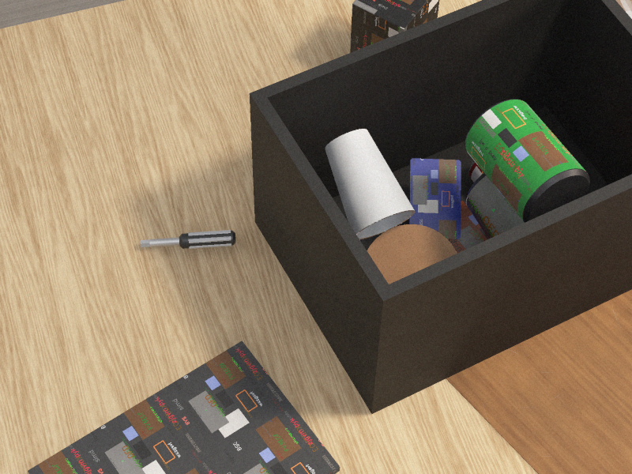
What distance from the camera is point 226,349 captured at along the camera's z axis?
1446 mm

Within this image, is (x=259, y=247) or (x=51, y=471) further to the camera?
(x=259, y=247)

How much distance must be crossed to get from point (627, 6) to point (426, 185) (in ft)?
4.414

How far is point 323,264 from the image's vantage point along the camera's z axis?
1349 mm

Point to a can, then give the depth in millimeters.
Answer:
(524, 159), 1304 millimeters

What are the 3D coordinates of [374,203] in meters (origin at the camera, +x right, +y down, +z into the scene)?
(0.057, -0.033, 1.372)

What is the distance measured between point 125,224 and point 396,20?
0.367 meters

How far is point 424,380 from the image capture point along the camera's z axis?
1405 mm

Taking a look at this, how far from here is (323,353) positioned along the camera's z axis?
4.739ft

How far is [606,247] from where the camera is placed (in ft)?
4.496

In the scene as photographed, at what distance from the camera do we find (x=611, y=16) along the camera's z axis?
1.414m

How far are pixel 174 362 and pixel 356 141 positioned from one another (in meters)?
0.291

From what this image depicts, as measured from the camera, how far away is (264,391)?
1.409 metres

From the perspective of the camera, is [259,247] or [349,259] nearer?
[349,259]

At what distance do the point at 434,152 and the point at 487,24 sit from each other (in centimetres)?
19.4

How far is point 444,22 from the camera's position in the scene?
1.400m

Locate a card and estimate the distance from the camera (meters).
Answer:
[436,195], 1.494 meters

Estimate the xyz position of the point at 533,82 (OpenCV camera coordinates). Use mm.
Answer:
(241, -171, 1566)

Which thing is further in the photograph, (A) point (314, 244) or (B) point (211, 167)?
(B) point (211, 167)
